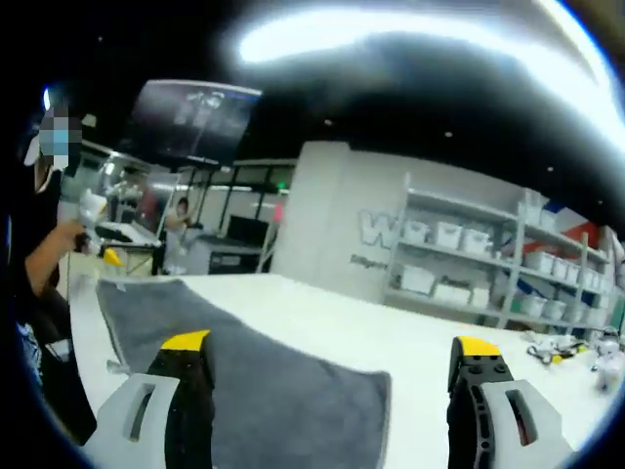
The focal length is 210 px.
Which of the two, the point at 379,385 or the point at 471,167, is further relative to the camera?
the point at 471,167

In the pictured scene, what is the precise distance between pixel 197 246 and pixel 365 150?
2999 mm

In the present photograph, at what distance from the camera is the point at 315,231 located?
342.7cm

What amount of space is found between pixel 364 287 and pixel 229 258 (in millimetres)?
2029

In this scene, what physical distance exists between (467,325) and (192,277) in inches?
53.67

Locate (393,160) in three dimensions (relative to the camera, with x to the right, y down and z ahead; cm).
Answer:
(113.5, -136.5, 310.5)

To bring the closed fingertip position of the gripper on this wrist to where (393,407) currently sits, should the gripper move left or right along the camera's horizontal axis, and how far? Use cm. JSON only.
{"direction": "right", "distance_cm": 10.8}

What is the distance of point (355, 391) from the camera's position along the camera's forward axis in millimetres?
306

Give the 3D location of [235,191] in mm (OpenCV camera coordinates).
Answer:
(-2145, -1267, 4590)

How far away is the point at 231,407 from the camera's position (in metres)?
0.196

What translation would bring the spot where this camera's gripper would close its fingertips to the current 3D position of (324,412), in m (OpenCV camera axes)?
(-0.011, 0.202, 0.109)

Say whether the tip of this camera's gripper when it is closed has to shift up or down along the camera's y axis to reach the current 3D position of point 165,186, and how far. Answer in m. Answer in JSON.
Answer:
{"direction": "up", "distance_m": 0.264}

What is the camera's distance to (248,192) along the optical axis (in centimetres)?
445.9

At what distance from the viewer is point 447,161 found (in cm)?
278.2

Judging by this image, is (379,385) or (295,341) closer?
(379,385)

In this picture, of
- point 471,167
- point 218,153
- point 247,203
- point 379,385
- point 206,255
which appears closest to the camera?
point 379,385

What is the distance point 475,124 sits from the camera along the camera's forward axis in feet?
6.315

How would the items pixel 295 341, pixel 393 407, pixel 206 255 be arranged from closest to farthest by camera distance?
pixel 393 407
pixel 295 341
pixel 206 255

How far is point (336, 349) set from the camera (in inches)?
18.95

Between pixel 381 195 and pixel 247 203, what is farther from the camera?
pixel 247 203

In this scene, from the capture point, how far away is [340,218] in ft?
10.928

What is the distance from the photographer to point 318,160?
3.522 metres

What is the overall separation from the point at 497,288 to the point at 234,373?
3.261 m

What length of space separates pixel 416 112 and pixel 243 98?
262.7cm

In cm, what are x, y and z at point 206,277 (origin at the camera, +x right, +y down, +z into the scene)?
(-52.9, 15.2, 81.5)

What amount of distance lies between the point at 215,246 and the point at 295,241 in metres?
1.476

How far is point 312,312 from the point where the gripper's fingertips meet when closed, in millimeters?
655
